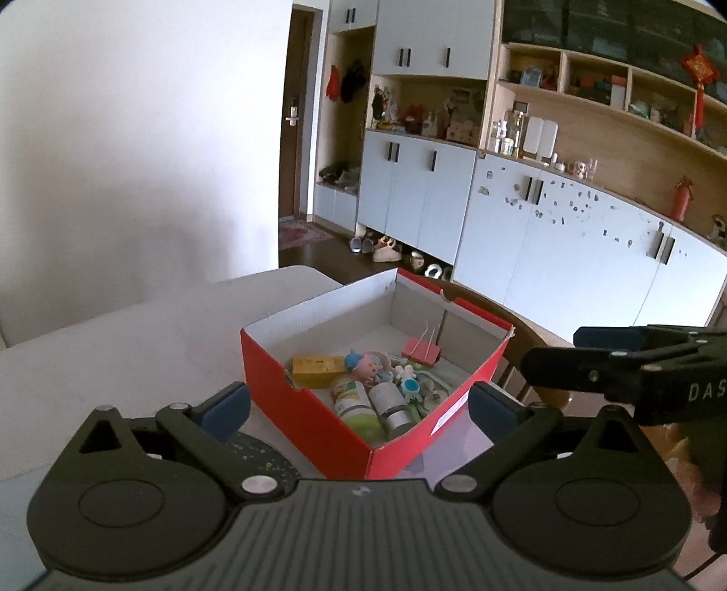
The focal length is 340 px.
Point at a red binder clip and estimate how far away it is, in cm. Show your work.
Location: (421, 350)
Edge pixels: (413, 337), (436, 362)
Span in pixels = √((436 − 413)² + (362 − 337)²) = 34 px
True span ≈ 5.0 cm
Depth = focal length × true span ÷ span in pixels = 340 × 5.0 ÷ 34 = 50.0 cm
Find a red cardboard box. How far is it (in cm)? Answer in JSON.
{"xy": [314, 409], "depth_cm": 29.0}
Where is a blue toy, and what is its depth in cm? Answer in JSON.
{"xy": [411, 385], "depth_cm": 40.9}
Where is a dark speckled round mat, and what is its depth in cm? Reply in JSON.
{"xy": [255, 453], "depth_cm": 34.1}
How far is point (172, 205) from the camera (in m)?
1.065
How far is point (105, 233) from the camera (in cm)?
91.9
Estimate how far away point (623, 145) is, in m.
1.347
